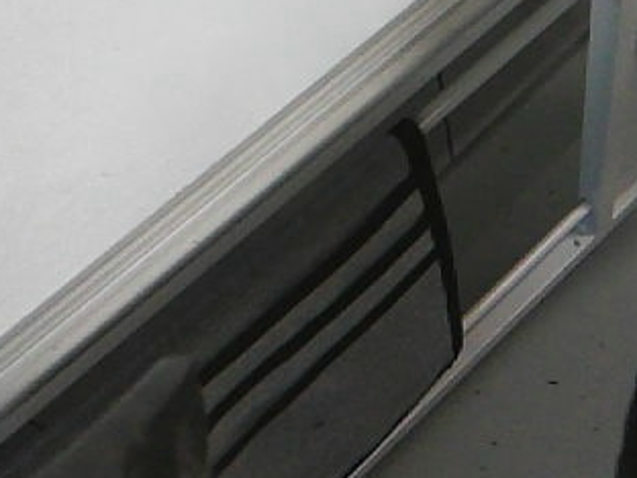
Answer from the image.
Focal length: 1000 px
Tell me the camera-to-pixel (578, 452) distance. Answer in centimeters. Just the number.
108.3

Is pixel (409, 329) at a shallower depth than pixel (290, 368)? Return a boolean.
false

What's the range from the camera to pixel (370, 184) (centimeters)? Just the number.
44.9

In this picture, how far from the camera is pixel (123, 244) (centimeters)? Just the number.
31.8

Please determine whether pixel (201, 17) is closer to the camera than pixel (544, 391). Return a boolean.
true

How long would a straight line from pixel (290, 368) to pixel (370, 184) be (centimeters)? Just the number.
10.9

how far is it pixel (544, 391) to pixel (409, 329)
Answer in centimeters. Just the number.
58.4

